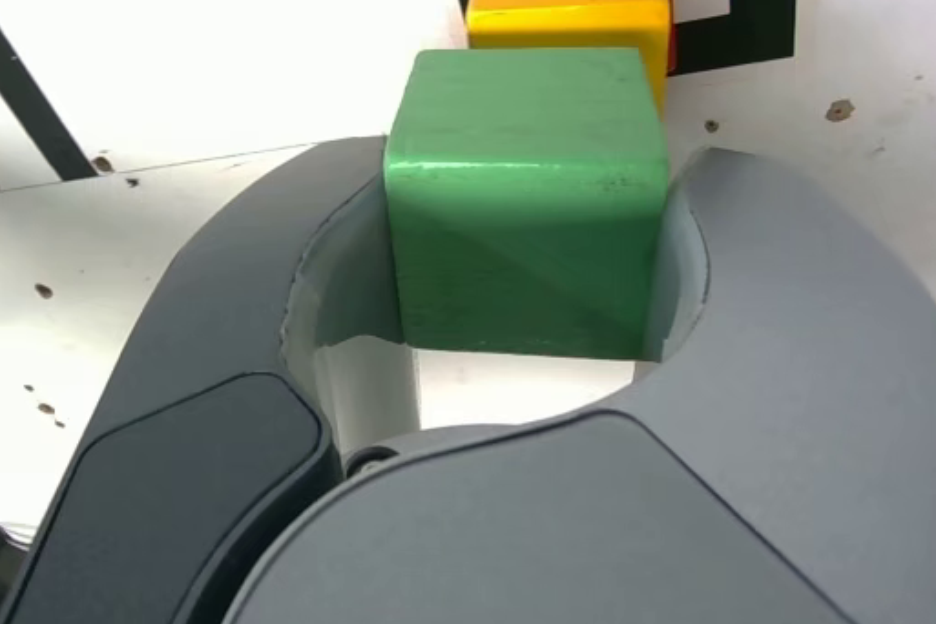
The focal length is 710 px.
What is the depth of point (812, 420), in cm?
6.0
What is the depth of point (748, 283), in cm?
7.4
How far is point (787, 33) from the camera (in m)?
0.213
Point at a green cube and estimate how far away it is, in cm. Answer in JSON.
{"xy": [528, 159], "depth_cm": 9.8}
